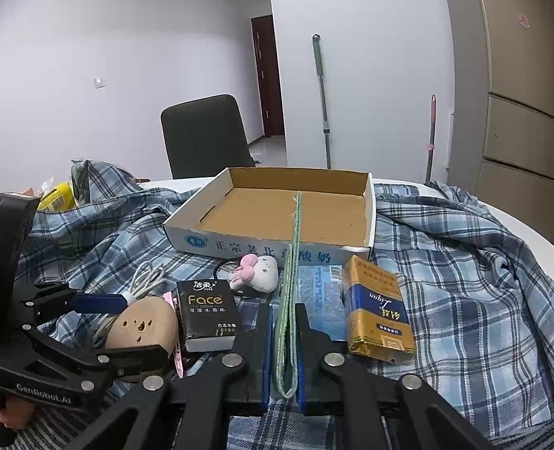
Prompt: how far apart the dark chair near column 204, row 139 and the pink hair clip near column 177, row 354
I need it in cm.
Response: 105.7 centimeters

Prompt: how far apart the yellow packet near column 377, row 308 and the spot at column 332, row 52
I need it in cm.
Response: 136.2 centimeters

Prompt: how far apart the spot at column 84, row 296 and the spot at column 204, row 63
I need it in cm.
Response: 306.1 centimeters

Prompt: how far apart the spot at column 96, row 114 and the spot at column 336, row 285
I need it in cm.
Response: 199.2 centimeters

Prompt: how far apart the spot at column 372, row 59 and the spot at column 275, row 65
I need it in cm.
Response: 303.8 centimeters

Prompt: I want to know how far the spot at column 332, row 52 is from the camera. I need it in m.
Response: 1.093 meters

